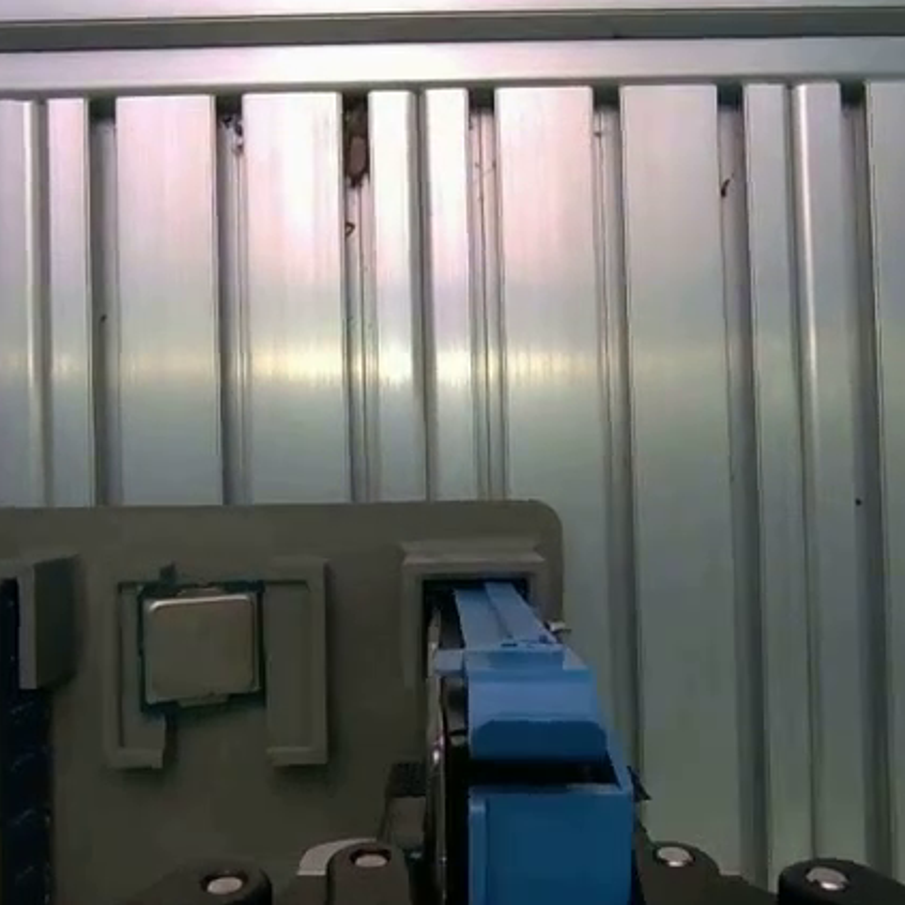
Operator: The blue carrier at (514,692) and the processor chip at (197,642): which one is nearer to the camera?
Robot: blue carrier
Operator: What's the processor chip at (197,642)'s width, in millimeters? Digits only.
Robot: 33
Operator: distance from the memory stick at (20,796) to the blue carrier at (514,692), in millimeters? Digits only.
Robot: 187
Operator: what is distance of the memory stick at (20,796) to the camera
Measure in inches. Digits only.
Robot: 9.5
